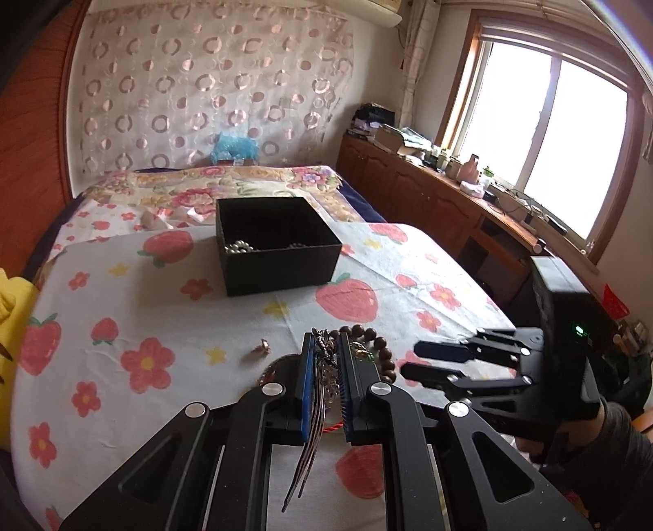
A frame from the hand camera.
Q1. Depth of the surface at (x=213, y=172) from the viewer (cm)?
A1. 116.3 cm

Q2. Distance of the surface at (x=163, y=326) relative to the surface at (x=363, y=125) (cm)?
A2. 224.5 cm

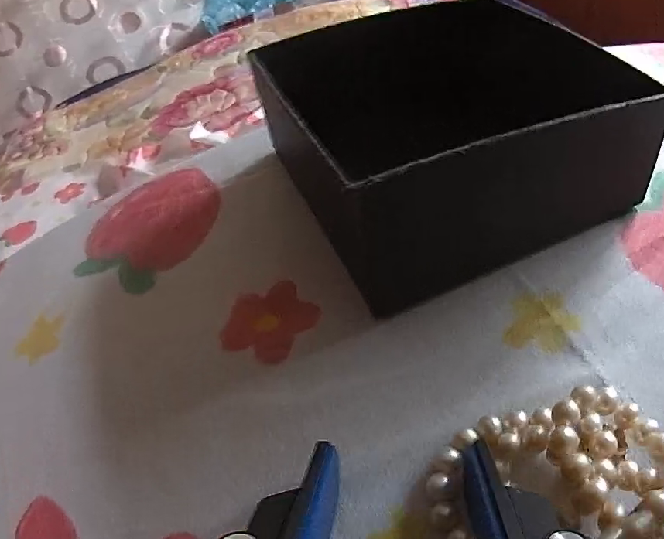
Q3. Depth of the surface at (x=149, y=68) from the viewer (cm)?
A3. 115.9 cm

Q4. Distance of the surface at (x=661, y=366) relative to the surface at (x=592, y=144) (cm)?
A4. 7.5 cm

